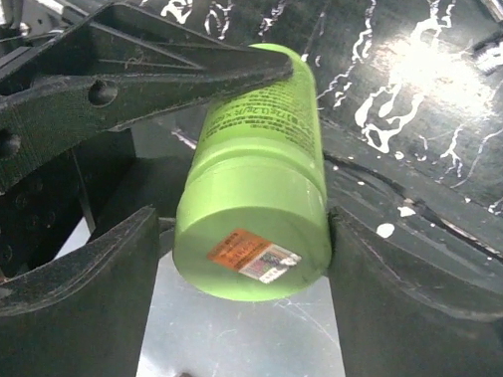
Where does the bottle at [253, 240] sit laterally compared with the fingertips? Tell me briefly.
Maybe 0.4 centimeters to the right.
